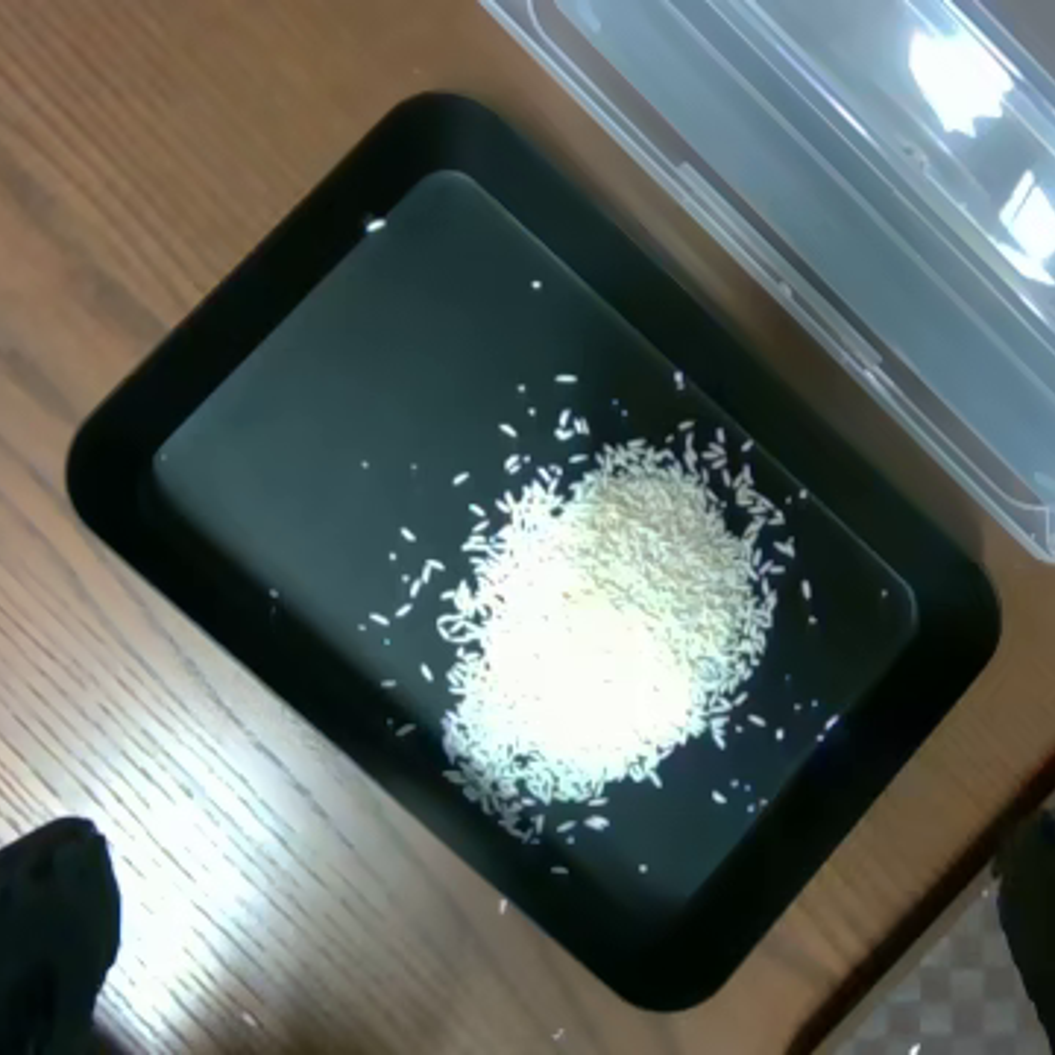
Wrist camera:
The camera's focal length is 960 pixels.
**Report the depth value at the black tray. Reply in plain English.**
Around 13.3 inches.

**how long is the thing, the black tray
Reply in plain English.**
11.6 inches.

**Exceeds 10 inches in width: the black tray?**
No

